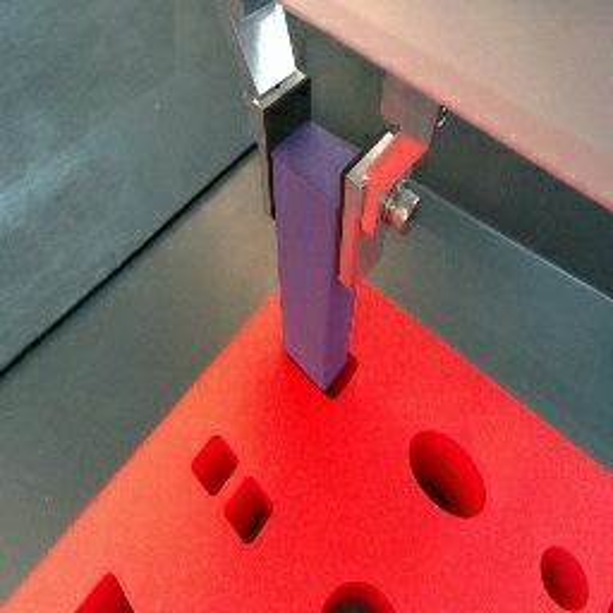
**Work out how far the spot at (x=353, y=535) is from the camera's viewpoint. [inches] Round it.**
It's roughly 7 in from the lens.

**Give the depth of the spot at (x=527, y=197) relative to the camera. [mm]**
Looks like 288 mm.

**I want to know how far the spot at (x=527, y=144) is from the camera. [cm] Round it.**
Roughly 7 cm from the viewpoint.

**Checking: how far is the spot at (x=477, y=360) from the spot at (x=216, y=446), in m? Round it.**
Just about 0.18 m.

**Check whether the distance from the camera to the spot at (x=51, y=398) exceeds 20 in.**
no

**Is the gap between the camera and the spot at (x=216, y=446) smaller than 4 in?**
no

